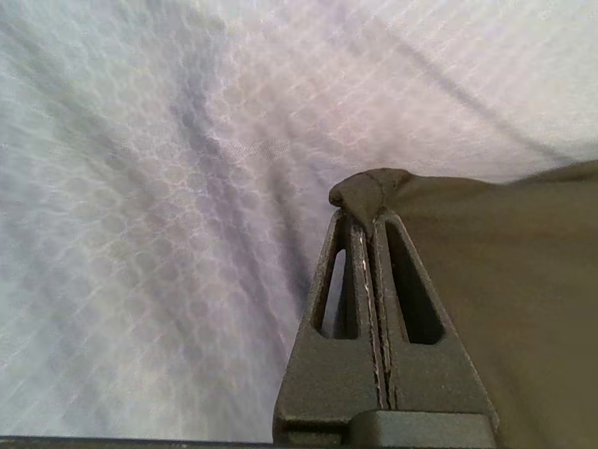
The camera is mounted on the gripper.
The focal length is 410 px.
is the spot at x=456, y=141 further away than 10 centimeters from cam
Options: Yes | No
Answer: Yes
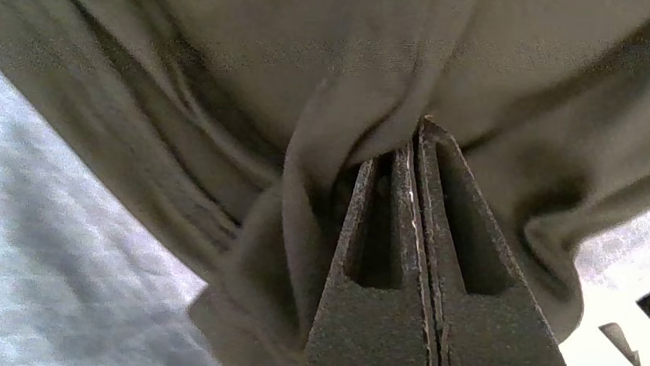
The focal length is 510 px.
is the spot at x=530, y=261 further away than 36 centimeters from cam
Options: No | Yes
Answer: No
